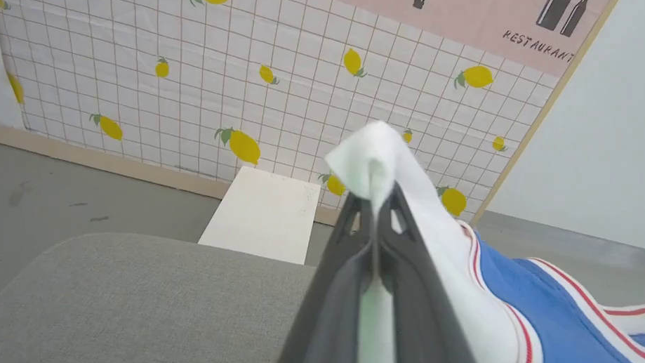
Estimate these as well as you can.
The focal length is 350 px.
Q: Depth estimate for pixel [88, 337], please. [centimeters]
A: 34.6 centimeters, roughly.
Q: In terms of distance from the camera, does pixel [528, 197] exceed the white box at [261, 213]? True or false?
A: true
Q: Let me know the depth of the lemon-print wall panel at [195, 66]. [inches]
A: Roughly 30.9 inches from the viewpoint.
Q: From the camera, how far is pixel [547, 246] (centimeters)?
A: The depth is 119.2 centimeters.
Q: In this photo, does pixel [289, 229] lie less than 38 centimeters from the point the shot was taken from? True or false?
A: false
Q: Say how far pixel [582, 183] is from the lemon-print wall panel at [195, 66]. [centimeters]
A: Straight line: 122.8 centimeters.
